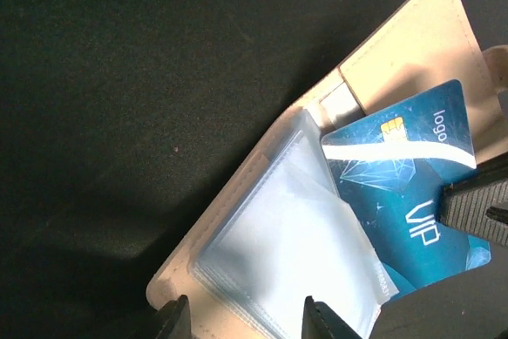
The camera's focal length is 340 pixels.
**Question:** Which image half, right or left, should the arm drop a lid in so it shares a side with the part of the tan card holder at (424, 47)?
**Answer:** right

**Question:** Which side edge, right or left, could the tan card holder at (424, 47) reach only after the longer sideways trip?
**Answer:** left

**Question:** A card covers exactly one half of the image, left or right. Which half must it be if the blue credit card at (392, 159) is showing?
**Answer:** left

